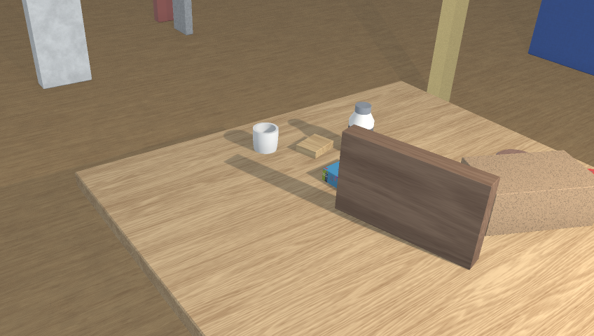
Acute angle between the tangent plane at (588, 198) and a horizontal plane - 90°
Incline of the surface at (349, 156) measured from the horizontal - 90°
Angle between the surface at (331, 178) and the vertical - 1°
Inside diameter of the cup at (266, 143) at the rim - 4 centimetres
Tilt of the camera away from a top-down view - 59°
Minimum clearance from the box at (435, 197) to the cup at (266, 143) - 20 centimetres
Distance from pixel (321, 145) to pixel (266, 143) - 11 centimetres
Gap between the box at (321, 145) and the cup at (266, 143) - 4 centimetres
